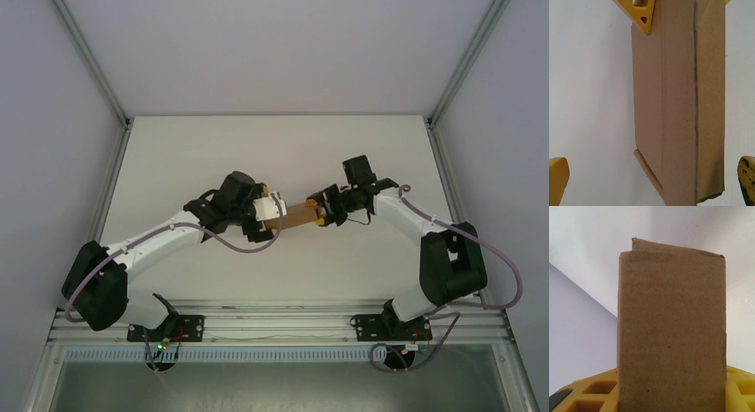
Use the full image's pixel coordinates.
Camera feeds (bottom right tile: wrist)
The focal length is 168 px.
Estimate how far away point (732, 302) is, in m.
0.197
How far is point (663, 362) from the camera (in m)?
0.059
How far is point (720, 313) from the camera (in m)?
0.062
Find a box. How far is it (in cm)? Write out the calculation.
Location: (672, 326)
Edge pixels: (618, 324), (725, 324)
Size in the image = 725 - 618 = 107 px
True size ≈ 3.9 cm
Depth = focal length * true size / size in the image = 168 * 3.9 / 107 = 6.1 cm
